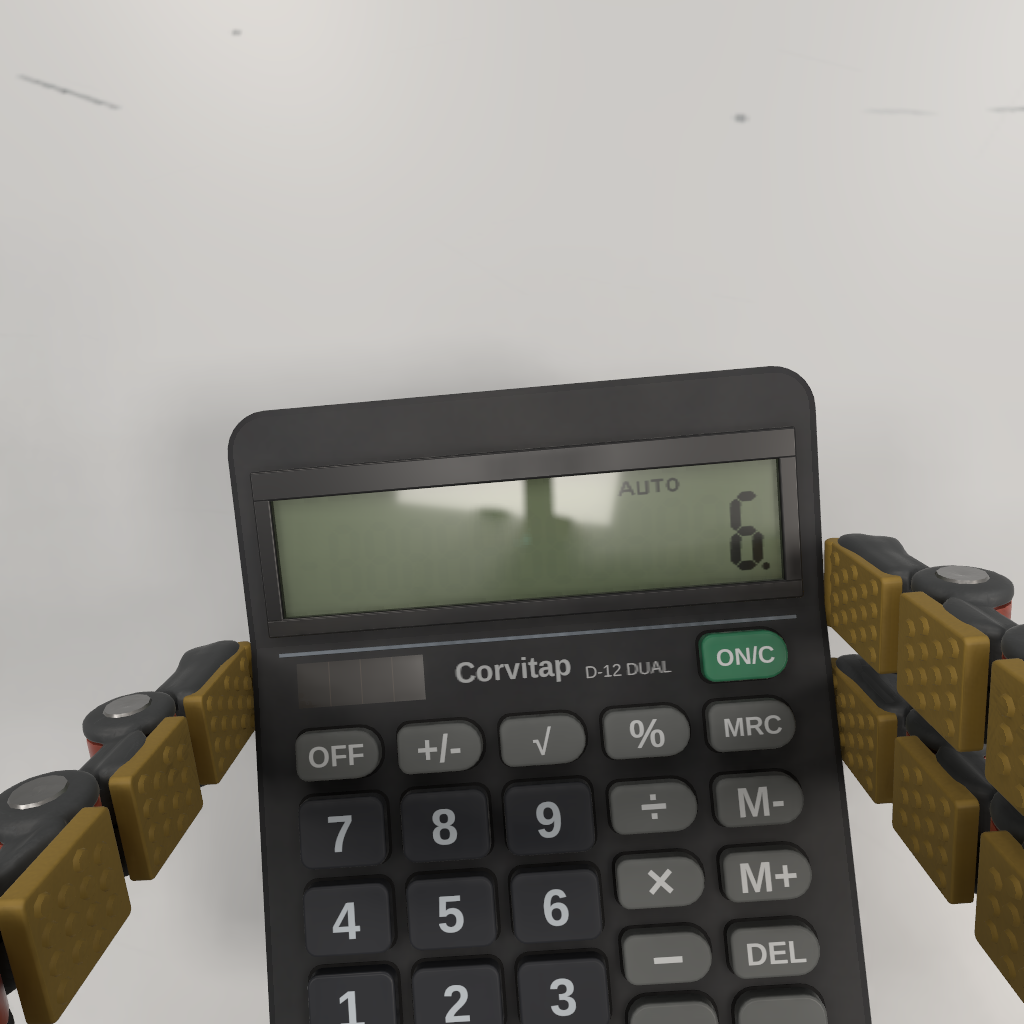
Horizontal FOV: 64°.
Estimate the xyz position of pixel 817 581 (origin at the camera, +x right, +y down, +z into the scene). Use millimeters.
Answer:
(61, 14, 163)

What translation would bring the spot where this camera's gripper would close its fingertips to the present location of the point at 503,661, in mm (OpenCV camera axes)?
(-7, -2, 0)

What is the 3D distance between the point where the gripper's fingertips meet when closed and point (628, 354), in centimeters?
12.9

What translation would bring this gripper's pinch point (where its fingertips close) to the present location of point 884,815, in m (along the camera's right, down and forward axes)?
(0.101, 0.054, 0.067)

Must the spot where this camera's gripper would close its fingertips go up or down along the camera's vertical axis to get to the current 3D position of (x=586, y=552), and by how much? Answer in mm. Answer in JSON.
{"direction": "up", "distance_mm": 24}

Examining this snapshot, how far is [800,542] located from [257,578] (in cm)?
10.9

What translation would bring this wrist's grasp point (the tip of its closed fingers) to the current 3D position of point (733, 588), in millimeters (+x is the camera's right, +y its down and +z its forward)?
(39, -17, -4)

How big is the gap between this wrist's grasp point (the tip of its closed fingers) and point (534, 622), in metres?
0.01

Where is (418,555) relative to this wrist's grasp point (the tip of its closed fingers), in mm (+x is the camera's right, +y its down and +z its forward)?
(-24, -24, -1)

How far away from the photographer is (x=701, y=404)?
160 mm

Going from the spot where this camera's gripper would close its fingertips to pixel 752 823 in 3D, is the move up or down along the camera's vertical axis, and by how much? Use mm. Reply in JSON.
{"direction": "down", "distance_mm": 28}

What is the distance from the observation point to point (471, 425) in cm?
16.2

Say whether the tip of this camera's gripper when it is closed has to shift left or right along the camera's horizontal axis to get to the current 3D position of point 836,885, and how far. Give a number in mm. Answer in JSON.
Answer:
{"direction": "right", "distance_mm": 58}

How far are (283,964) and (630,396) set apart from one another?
132 millimetres

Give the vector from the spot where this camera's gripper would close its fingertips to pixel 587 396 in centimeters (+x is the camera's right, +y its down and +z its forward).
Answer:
(1.0, -5.5, -0.5)

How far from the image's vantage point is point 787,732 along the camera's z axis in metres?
0.16

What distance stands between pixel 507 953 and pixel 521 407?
0.11 metres

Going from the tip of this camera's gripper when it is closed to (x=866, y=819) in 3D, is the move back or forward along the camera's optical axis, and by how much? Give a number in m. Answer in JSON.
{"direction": "forward", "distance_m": 0.067}

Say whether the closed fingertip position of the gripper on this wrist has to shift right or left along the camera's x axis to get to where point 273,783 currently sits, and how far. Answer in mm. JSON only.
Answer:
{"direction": "left", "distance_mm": 54}

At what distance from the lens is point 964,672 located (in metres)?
0.12
